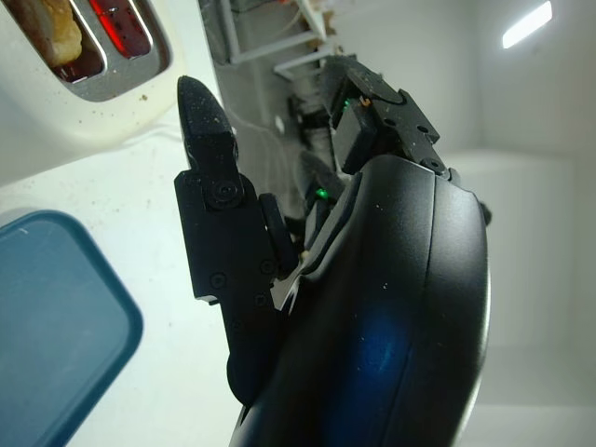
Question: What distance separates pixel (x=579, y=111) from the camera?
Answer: 2.308 meters

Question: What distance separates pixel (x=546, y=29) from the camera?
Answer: 2.359 meters

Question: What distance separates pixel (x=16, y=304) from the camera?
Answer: 0.203 meters

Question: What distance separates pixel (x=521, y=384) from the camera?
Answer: 2.768 meters

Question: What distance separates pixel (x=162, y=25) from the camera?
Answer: 0.165 meters

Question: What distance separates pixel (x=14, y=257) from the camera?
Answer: 0.206 meters

